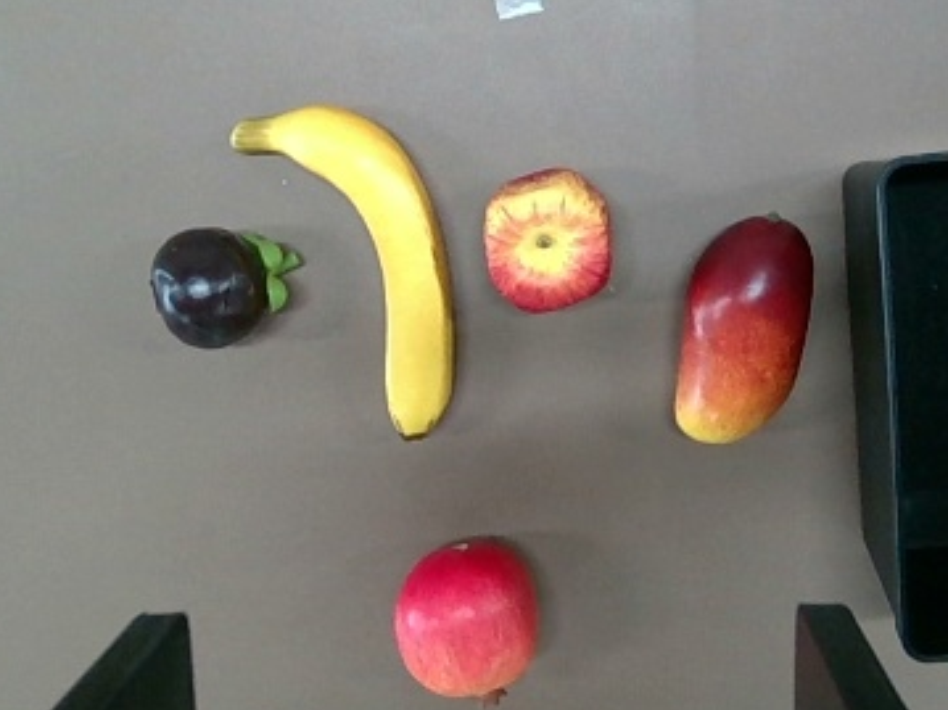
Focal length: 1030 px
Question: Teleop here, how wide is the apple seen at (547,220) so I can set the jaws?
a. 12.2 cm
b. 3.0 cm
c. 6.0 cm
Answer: c.

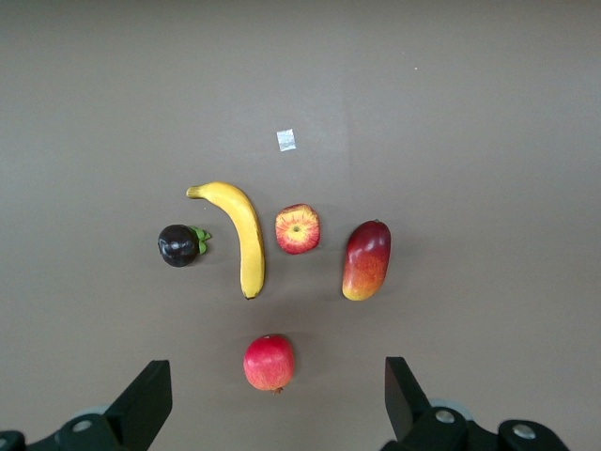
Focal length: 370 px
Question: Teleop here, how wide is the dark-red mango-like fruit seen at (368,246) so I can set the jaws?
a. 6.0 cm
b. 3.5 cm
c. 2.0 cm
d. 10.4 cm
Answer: a.

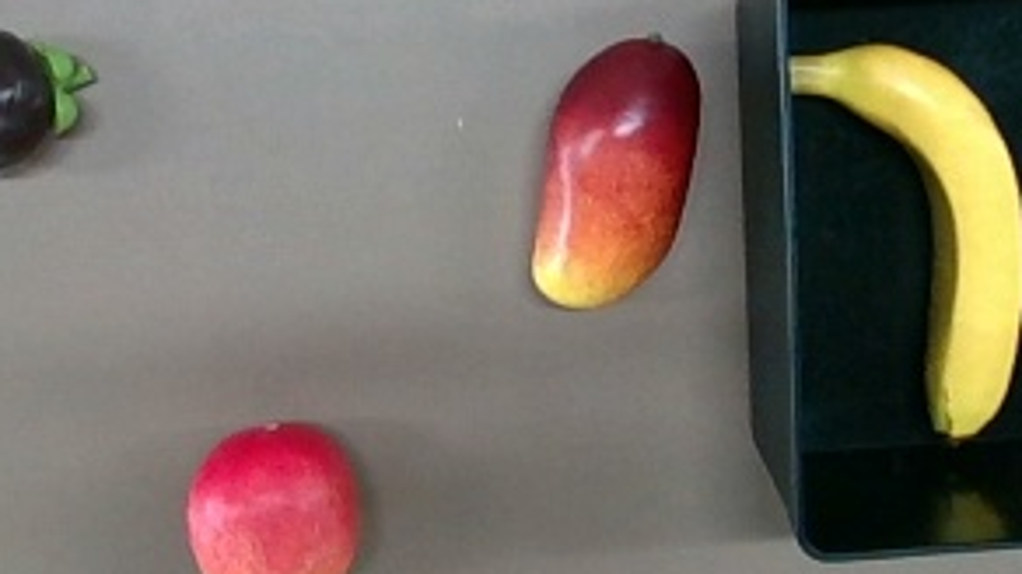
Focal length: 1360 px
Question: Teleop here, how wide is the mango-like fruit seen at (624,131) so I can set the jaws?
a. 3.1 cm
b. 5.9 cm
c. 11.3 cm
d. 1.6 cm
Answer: b.

